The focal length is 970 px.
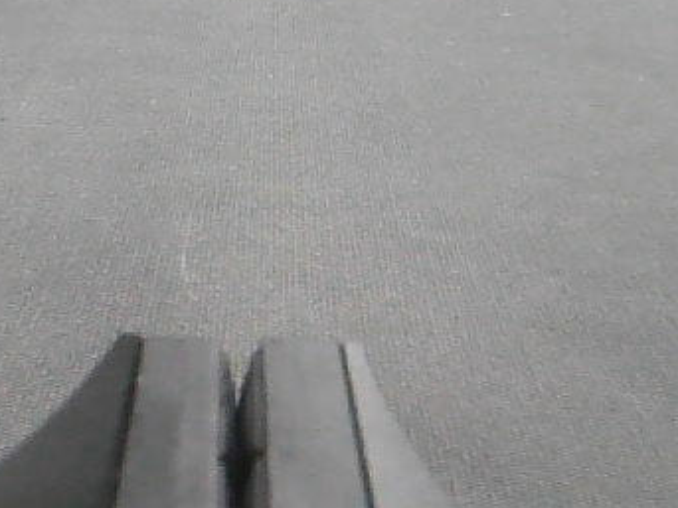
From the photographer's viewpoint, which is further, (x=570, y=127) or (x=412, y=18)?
(x=412, y=18)

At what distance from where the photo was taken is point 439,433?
306 millimetres

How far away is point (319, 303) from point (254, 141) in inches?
5.90

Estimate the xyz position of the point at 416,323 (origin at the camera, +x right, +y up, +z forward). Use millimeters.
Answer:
(27, -25, 360)

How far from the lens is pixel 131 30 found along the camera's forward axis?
2.049 ft

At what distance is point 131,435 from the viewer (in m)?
0.093

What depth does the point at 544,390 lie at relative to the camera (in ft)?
1.093

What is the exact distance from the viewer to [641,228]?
0.441m

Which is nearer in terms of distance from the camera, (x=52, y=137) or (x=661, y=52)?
(x=52, y=137)

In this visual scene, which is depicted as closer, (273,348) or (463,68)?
(273,348)

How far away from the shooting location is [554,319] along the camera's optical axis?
37.2 cm

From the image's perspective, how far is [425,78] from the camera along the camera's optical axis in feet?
1.910

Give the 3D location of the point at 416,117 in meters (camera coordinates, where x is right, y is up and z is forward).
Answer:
(0.041, 0.073, 0.529)

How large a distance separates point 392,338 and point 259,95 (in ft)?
0.772

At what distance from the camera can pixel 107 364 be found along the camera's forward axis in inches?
4.09

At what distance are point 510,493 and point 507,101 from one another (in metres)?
0.314

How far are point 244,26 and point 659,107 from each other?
0.262 metres

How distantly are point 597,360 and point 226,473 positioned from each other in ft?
0.904

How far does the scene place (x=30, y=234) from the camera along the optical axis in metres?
0.389

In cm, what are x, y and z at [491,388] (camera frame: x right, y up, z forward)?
(4.9, -4.4, 33.1)

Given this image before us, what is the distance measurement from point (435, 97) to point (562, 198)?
0.126 meters

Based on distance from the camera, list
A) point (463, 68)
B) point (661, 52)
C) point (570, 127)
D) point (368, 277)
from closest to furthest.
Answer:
1. point (368, 277)
2. point (570, 127)
3. point (463, 68)
4. point (661, 52)

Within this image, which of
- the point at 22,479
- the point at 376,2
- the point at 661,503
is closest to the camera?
the point at 22,479
